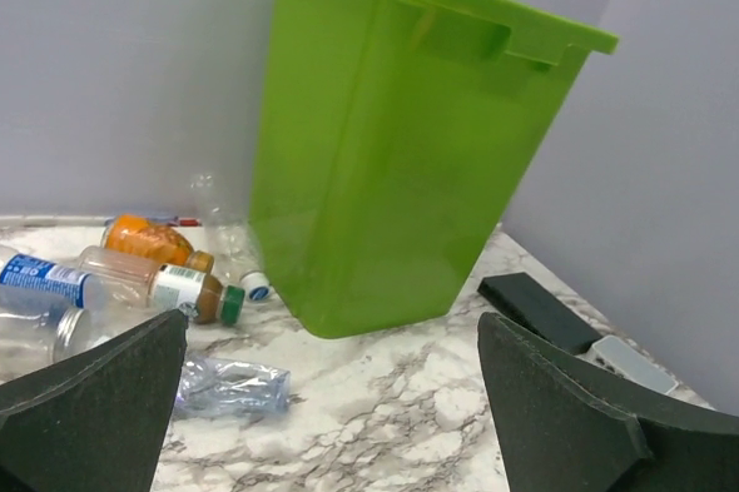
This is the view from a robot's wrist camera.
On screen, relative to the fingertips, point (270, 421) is lower.
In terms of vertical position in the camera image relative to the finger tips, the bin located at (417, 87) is further up.
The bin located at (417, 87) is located 12.3 in from the end effector's fingertips.
